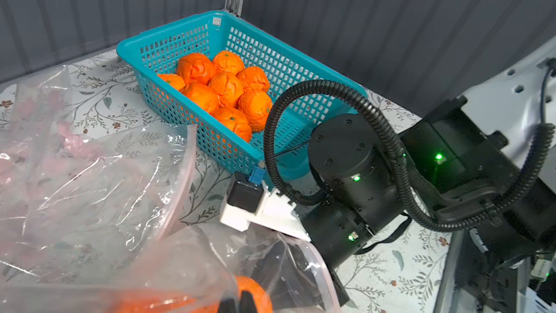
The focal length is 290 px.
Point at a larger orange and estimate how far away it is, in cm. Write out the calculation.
Position in the image: (225, 83)
Endpoints: (219, 73), (236, 103)
Apparent size = sqrt((236 - 219)^2 + (103 - 73)^2) = 34 px
Real size: about 5.8 cm
Distance from the camera = focal length * real size / apparent size = 290 * 5.8 / 34 = 49.5 cm
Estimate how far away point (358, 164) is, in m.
0.222
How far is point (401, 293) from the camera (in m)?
0.376
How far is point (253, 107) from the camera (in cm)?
48.1
